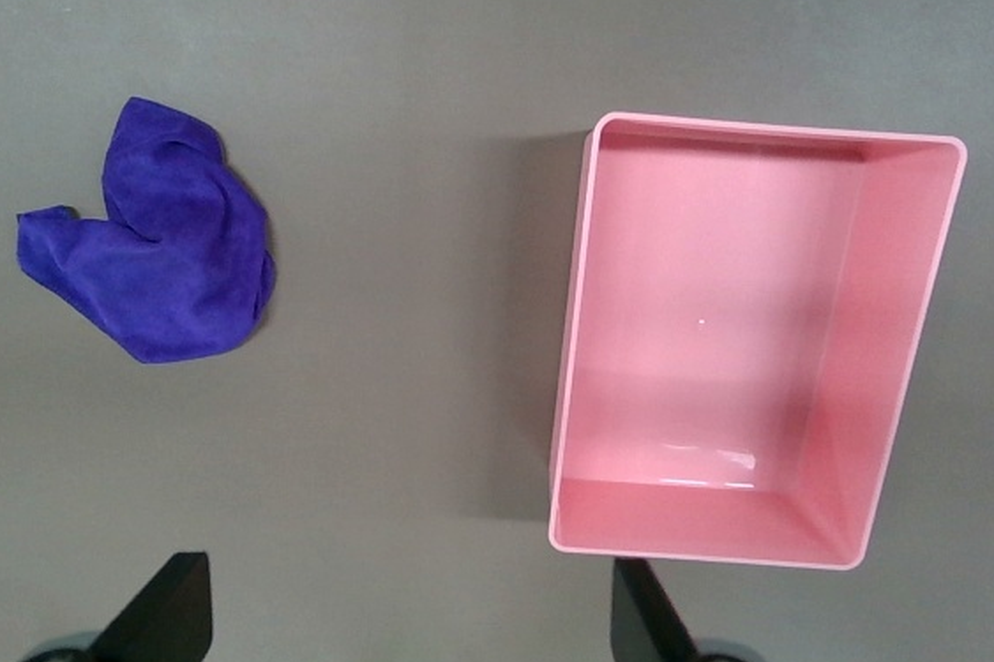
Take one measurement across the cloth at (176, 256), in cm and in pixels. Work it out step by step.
Real size ≈ 16.0 cm
Edge pixels: (102, 185), (252, 330)
Apparent size = sqrt((252 - 102)^2 + (330 - 185)^2) = 209 px
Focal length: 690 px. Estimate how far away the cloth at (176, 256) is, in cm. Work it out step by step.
Distance = focal length * real size / apparent size = 690 * 16.0 / 209 = 52.8 cm
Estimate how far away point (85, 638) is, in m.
0.674
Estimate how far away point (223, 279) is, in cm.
54.1
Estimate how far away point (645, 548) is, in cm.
51.9
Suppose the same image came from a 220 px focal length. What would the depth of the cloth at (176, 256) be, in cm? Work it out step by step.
Distance = focal length * real size / apparent size = 220 * 16.0 / 209 = 16.8 cm
